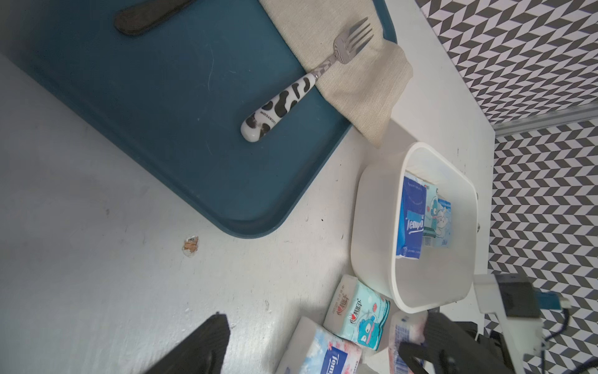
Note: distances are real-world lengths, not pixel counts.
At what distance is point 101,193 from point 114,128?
1.37 inches

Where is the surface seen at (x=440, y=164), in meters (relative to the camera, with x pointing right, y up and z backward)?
(0.166, 0.040, -0.273)

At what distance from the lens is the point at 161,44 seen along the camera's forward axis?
0.131 meters

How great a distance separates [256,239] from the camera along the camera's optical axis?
6.90 inches

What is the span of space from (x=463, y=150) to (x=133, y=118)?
602mm

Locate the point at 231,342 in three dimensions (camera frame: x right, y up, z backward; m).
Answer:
(-0.064, -0.106, -0.162)

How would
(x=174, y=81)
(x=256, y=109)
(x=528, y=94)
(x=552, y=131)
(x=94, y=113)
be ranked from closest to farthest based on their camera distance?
(x=94, y=113) < (x=174, y=81) < (x=256, y=109) < (x=528, y=94) < (x=552, y=131)

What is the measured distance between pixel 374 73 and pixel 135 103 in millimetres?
222

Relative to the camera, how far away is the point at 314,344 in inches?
7.38

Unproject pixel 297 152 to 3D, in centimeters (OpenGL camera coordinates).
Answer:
(-1.4, 3.8, -19.4)

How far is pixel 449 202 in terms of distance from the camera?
352mm

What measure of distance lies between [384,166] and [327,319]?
163mm

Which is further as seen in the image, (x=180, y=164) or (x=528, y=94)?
(x=528, y=94)

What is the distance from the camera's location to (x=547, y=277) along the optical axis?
0.587 m

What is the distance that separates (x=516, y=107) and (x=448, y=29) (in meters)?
0.387

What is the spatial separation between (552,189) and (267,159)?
0.854 m

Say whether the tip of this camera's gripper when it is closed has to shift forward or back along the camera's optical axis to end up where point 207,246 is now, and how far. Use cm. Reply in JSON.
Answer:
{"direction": "forward", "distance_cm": 5.7}

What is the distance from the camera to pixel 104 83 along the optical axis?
0.378ft

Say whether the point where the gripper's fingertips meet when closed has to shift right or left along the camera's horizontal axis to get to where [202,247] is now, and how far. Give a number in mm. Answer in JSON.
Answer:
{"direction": "left", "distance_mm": 79}

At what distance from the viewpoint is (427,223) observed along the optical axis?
0.312 m

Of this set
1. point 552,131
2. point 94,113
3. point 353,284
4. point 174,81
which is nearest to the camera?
point 94,113

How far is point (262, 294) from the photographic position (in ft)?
0.587

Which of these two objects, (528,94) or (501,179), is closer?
(528,94)

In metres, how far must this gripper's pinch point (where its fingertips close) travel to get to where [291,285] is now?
0.108

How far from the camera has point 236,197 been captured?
161 mm

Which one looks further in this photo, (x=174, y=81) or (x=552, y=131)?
(x=552, y=131)

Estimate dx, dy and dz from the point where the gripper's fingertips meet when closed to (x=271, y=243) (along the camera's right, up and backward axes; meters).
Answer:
(-0.037, 0.012, -0.089)
